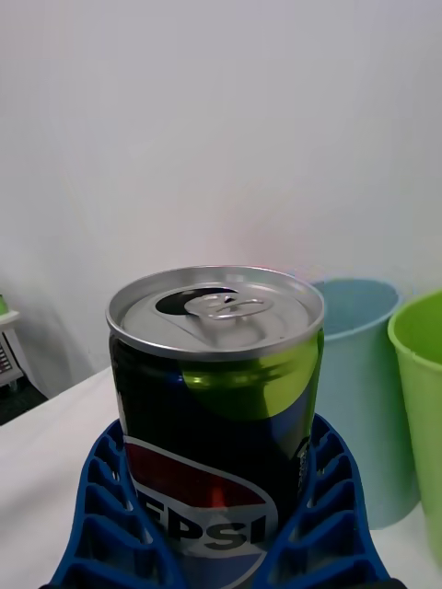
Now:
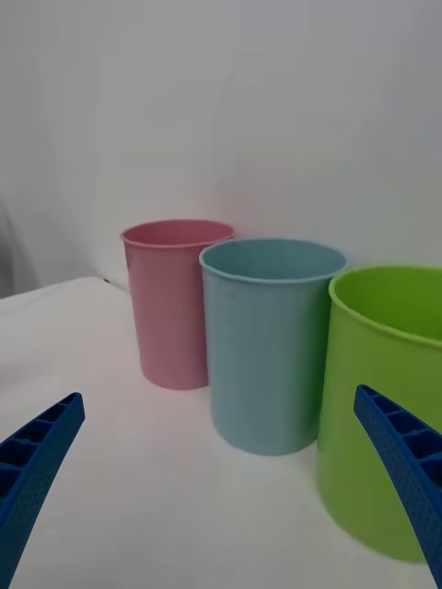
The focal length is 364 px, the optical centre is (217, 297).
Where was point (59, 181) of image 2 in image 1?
[92, 272]
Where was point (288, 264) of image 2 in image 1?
[334, 309]
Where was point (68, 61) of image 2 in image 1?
[80, 165]
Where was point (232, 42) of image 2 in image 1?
[222, 110]
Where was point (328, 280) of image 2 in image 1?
[384, 323]
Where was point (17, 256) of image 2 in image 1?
[69, 347]
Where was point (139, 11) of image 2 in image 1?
[132, 107]
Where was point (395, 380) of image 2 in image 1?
out of view
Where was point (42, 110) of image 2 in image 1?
[66, 212]
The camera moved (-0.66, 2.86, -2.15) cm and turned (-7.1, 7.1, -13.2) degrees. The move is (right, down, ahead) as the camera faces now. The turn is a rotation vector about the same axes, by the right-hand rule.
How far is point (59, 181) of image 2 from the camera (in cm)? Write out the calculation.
In image 1: (92, 272)
Lens distortion: small
Without the rotation = (92, 272) rotated by (7.1, -7.1, 13.2) degrees = (51, 188)
Disparity in x = 51 - 59 = -8 px, too small to triangulate
Depth by eye ~ 99.4 cm
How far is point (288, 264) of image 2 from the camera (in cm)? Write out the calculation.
In image 1: (334, 309)
Lens distortion: small
Without the rotation = (334, 309) rotated by (7.1, -7.1, 13.2) degrees = (286, 285)
Disparity in y = 285 - 264 = 21 px
Pixels from centre = 285 - 297 = -12 px
Depth = (focal length * move down - pixels from centre * move ahead) / disparity = (364 * 2.86 - (-12) * (-2.15)) / 21 = (1041.04 - 25.8) / 21 = 1015.24 / 21 = 48.3 cm
